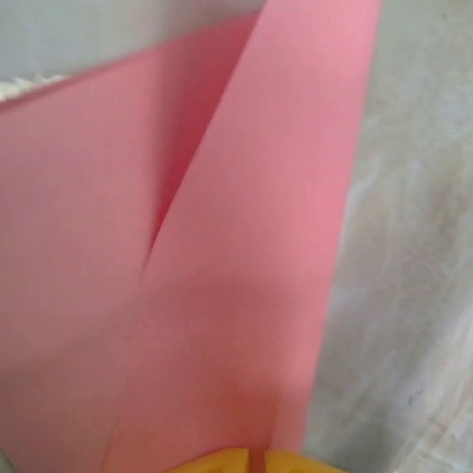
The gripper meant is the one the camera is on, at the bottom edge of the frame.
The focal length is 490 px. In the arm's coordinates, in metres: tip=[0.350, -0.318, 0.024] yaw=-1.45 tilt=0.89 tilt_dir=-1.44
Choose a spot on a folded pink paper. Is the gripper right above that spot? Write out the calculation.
Folded pink paper: pixel (112, 239)
Spot straight below the gripper: (229, 454)
Offset right in the image ≈ -0.020 m
Offset up in the image ≈ 0.050 m
Image right, in the arm's axes = (cos(yaw), sin(yaw)) = (cos(-1.45), sin(-1.45)) = (0.121, -0.993)
Image up, in the arm's axes = (-sin(yaw), cos(yaw)) = (0.993, 0.121)
Move = offset right * image right + offset up * image up = -0.020 * (0.121, -0.993) + 0.050 * (0.993, 0.121) = (0.047, 0.026) m
Target = tip + move = (0.350, -0.318) + (0.047, 0.026) = (0.397, -0.292) m
Length of the move = sqrt(0.047^2 + 0.026^2) = 0.054 m
Lined up (within 0.02 m)? 0.054 >= 0.02, so no
